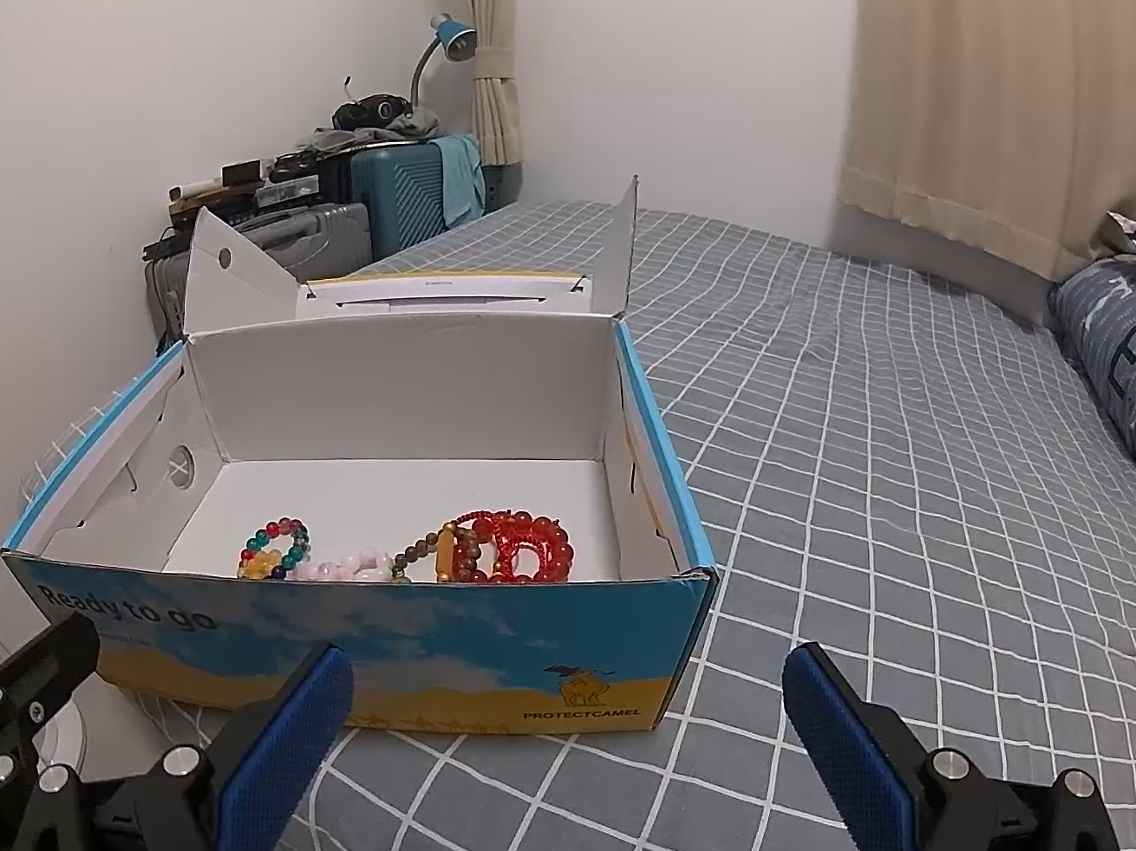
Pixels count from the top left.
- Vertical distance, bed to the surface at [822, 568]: 0 mm.
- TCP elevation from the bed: 126 mm.
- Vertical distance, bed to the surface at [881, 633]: 0 mm.
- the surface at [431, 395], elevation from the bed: 64 mm.
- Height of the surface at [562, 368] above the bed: 85 mm.
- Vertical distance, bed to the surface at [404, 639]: 78 mm.
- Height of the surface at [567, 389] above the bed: 67 mm.
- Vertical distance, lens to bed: 233 mm.
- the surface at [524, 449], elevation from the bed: 16 mm.
